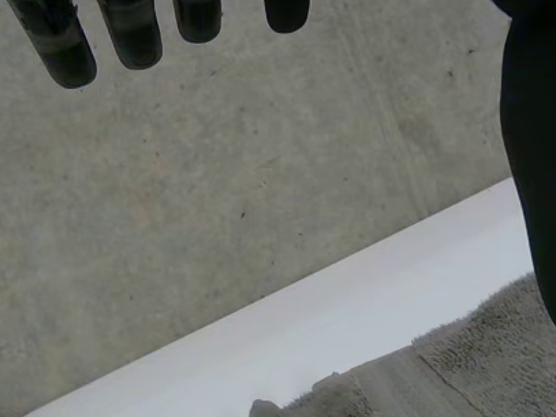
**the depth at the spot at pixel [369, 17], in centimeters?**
64.8 centimeters

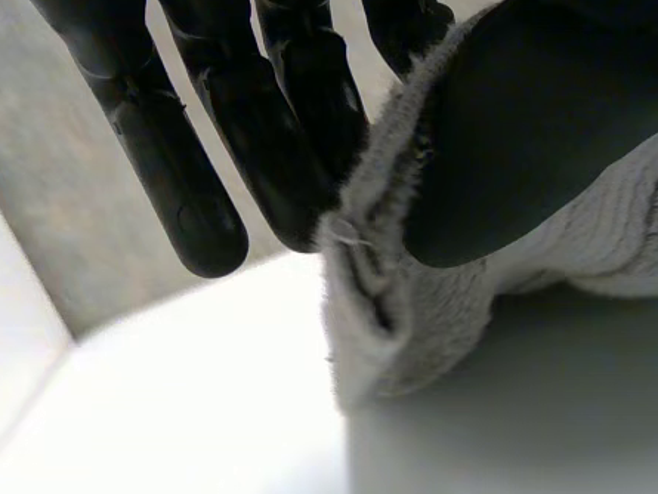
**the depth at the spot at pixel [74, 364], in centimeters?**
60.6 centimeters

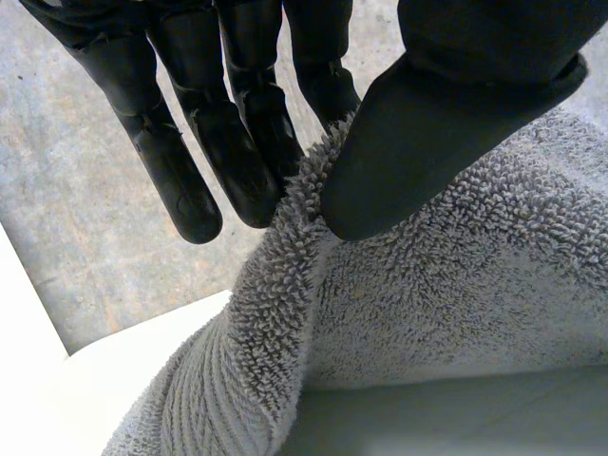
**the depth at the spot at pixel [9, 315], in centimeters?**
56.0 centimeters

